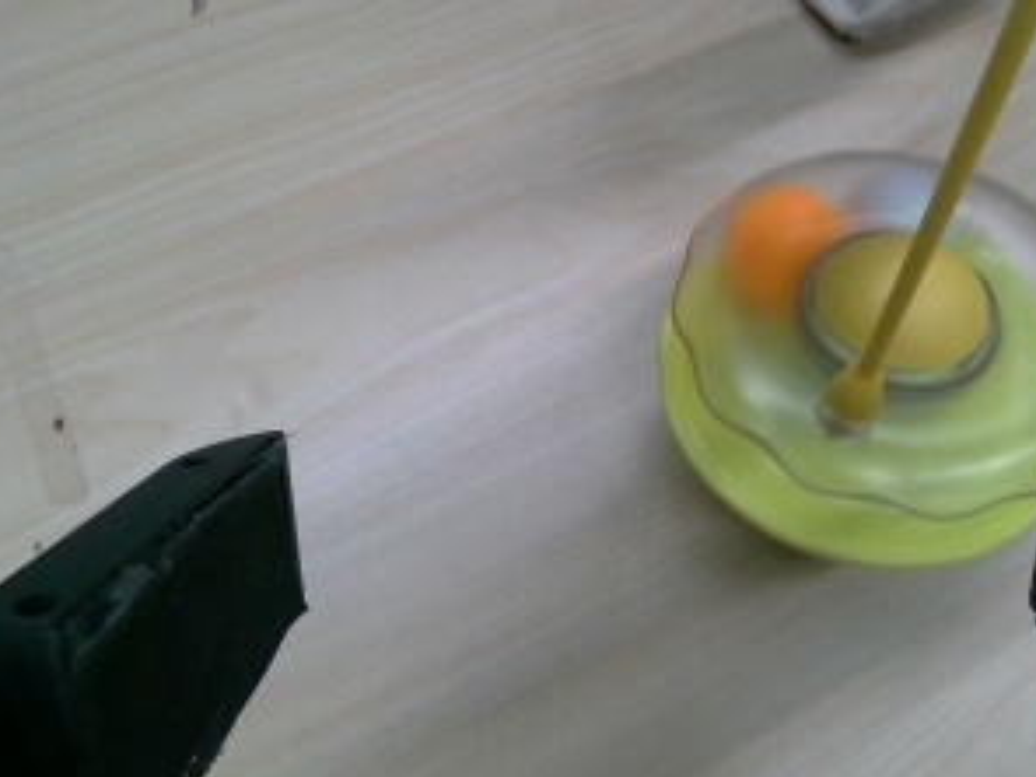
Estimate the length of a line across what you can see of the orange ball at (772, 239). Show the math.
True span: about 1.8 cm
Endpoints: (737, 216), (807, 263)
Span in pixels = sqrt((807 - 737)^2 + (263 - 216)^2) = 84 px
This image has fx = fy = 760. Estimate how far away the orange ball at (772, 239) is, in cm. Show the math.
Depth = focal length * true span / span in pixels = 760 * 1.8 / 84 = 16.3 cm
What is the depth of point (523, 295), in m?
0.209
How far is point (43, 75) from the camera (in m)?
0.239
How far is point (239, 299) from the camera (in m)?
0.209
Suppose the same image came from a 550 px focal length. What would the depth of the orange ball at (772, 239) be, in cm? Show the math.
Depth = focal length * true span / span in pixels = 550 * 1.8 / 84 = 11.8 cm
